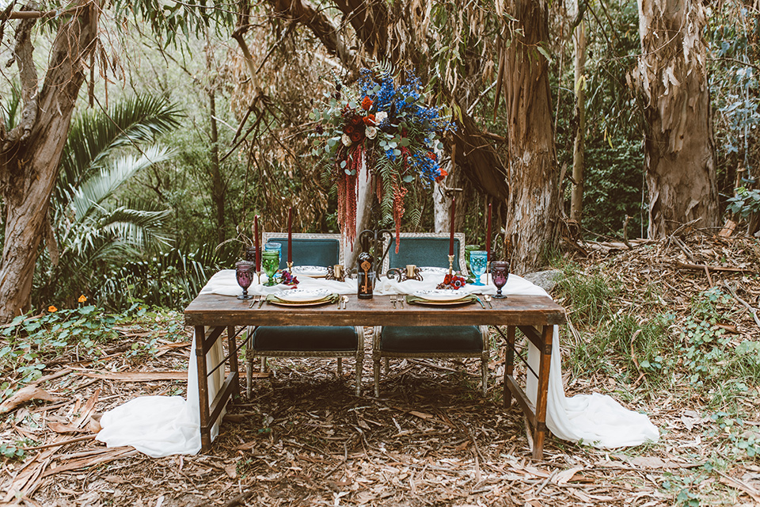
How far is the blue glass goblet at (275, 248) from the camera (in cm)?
236.5
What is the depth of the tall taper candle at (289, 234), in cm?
240.0
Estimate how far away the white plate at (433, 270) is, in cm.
267.6
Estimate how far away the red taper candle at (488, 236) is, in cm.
220.7
